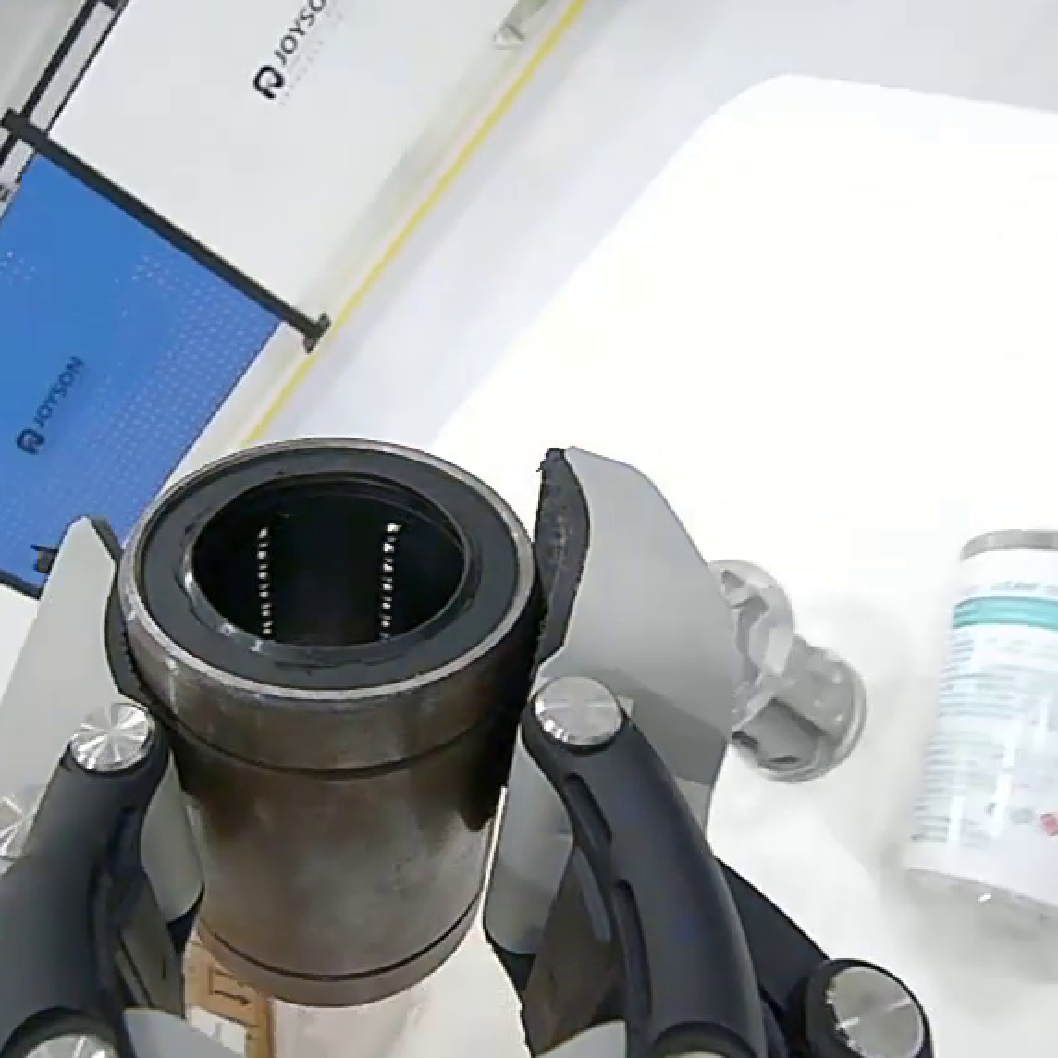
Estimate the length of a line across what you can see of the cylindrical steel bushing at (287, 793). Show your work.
True size ~ 7.4 cm
Edge pixels: (246, 984), (364, 440)
Apparent size = sqrt((364 - 246)**2 + (984 - 440)**2) = 557 px
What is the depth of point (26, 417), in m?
2.99
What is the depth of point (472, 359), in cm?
212.5
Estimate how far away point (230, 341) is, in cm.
302.5
